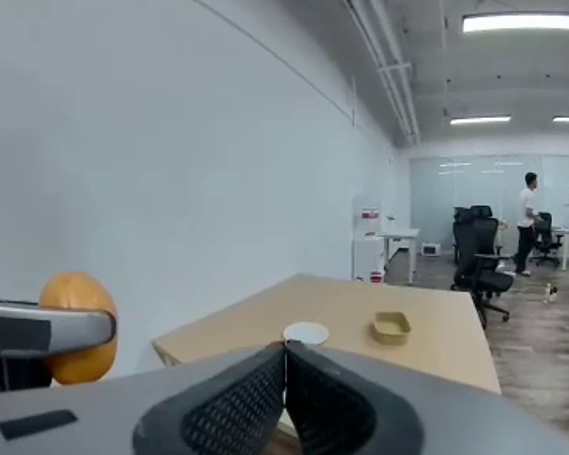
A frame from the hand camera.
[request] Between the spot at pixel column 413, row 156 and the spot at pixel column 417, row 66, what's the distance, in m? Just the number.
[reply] 1.80
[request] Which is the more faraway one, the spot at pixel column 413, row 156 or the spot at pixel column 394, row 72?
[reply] spot at pixel column 413, row 156
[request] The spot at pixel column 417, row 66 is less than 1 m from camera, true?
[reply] Nope
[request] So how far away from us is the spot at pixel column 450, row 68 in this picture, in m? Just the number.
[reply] 2.99
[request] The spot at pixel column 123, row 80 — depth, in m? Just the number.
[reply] 0.57
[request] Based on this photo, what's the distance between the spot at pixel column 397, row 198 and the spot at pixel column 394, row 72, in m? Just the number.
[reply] 2.73
